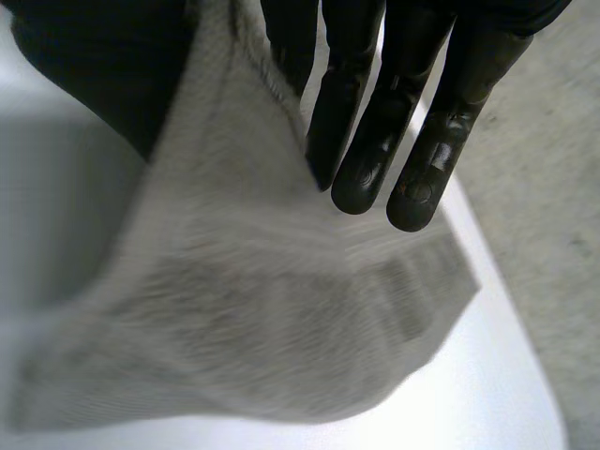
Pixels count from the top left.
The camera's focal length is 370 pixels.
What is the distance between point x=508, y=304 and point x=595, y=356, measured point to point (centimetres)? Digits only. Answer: 12.4
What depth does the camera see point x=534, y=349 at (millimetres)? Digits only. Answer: 543
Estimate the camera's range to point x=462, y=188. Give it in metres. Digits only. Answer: 0.561
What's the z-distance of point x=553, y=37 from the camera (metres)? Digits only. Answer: 0.476
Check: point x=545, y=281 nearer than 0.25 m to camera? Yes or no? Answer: No
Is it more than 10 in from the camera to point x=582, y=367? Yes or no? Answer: Yes
